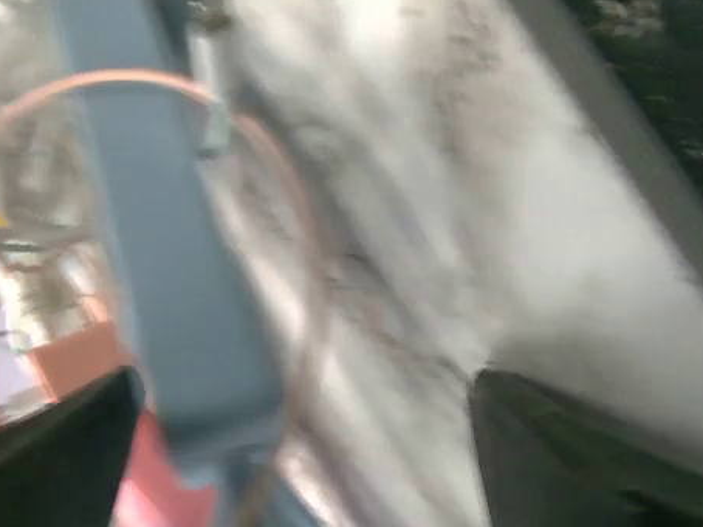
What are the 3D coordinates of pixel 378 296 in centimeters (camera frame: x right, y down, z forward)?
(0.8, 1.0, 17.9)

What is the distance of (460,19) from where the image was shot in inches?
4.98

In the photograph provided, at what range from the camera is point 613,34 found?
110 mm

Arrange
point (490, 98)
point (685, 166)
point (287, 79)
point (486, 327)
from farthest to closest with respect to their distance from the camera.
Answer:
1. point (287, 79)
2. point (486, 327)
3. point (490, 98)
4. point (685, 166)

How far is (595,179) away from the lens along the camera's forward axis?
0.115 metres

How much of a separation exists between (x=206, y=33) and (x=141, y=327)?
0.093 meters

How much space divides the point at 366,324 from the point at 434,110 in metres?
0.073

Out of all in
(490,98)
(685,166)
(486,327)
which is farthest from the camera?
(486,327)

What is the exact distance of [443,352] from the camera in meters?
0.164

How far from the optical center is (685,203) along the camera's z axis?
4.30 inches

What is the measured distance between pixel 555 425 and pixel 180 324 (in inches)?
3.30

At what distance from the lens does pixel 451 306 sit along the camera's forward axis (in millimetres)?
156

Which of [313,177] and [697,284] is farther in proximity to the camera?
[313,177]

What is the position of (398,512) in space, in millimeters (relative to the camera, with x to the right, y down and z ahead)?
(17, 89, 211)

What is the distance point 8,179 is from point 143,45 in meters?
0.101

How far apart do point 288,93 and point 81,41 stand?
6.2 centimetres

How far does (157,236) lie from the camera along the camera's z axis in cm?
15.0

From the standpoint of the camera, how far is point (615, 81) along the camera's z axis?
0.112 metres

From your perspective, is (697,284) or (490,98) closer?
(697,284)

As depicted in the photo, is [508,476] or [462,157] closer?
[508,476]

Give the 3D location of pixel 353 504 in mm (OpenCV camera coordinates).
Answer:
(1, 97, 237)

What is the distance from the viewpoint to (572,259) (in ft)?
0.408

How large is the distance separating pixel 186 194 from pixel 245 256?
78 mm
